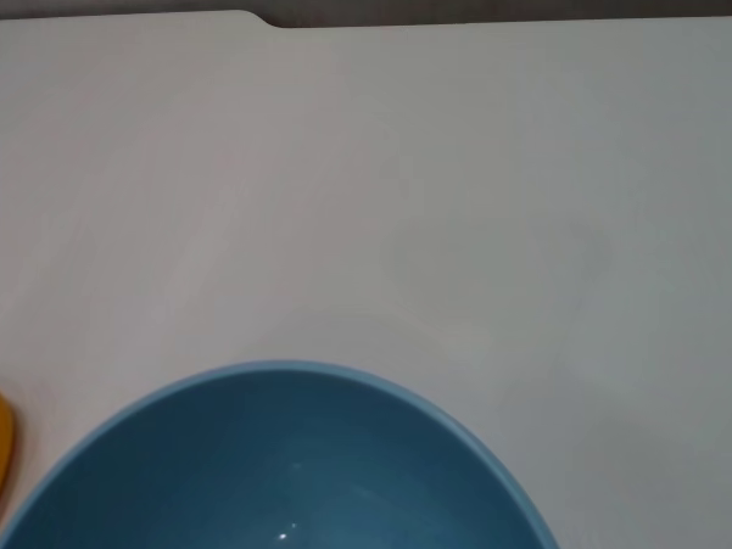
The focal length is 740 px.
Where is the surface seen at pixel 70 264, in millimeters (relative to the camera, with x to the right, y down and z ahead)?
(-169, -6, 429)

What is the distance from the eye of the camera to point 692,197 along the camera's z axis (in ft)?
1.129

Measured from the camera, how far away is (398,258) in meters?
0.367

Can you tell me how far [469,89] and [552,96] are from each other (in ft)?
0.163

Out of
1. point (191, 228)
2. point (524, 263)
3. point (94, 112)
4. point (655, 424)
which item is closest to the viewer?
point (655, 424)

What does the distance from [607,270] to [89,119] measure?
36.9 centimetres

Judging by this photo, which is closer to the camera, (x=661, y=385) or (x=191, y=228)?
(x=661, y=385)

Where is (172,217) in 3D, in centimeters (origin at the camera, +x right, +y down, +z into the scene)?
(-11.2, -3.3, 43.2)

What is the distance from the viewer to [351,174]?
413 millimetres

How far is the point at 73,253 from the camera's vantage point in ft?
1.424

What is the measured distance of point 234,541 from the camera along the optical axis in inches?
10.03

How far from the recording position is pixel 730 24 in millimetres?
411

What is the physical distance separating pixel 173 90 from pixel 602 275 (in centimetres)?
32.6

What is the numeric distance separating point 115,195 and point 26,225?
58mm

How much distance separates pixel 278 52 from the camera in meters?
0.510

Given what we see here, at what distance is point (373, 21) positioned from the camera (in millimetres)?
532

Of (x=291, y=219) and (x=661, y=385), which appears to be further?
(x=291, y=219)

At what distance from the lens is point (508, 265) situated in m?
0.347

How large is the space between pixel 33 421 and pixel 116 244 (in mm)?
111

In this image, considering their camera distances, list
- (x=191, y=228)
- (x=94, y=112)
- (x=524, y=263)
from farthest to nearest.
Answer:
(x=94, y=112), (x=191, y=228), (x=524, y=263)

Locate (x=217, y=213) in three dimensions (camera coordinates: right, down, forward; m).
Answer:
(-0.085, -0.035, 0.423)

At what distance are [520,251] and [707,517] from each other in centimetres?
14.1

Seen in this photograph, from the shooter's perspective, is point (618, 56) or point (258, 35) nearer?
point (618, 56)
